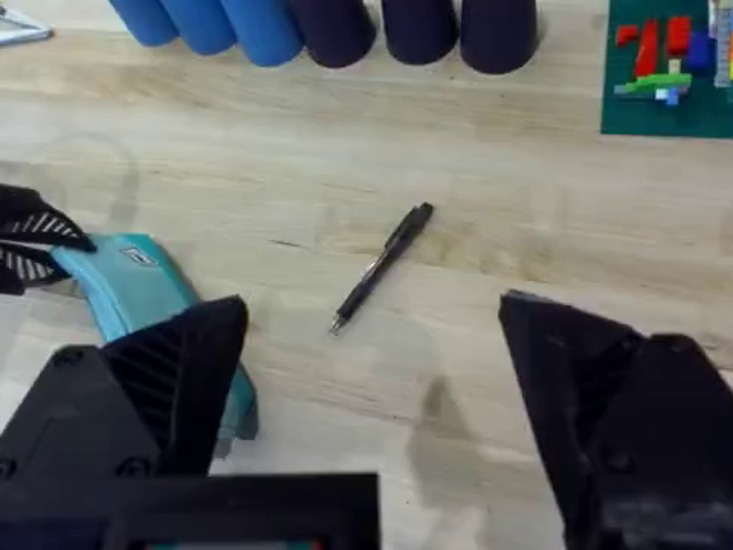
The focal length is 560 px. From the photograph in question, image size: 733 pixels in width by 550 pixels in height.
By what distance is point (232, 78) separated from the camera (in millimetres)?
602

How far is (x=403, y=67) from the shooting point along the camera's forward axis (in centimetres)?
55.7

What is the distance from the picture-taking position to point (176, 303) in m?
0.488

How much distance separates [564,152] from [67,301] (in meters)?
0.499

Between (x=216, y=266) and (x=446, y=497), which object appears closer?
(x=446, y=497)

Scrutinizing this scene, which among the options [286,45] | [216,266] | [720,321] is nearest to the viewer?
[720,321]

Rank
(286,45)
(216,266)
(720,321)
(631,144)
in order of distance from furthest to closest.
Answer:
(286,45) → (216,266) → (631,144) → (720,321)

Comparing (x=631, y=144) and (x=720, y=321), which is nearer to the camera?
(x=720, y=321)

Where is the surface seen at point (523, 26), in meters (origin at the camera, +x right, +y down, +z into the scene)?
(0.138, -0.219, 0.488)

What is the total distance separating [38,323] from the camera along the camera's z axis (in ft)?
1.844

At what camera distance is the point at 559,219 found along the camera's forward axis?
1.556 feet

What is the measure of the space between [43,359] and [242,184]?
0.259 meters

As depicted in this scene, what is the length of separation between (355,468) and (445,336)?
129 millimetres

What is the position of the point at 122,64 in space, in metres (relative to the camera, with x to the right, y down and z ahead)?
(-0.282, -0.244, 0.645)

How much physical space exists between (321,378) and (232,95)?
321 mm

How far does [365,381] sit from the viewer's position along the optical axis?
18.53 inches

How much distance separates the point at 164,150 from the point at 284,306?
0.230 m

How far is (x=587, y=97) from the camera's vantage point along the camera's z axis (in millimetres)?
503

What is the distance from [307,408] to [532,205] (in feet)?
0.854

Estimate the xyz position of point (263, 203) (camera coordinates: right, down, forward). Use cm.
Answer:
(-10.1, -7.0, 54.6)

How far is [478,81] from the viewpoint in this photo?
533 millimetres

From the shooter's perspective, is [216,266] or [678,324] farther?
[216,266]

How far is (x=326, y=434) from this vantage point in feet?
1.523
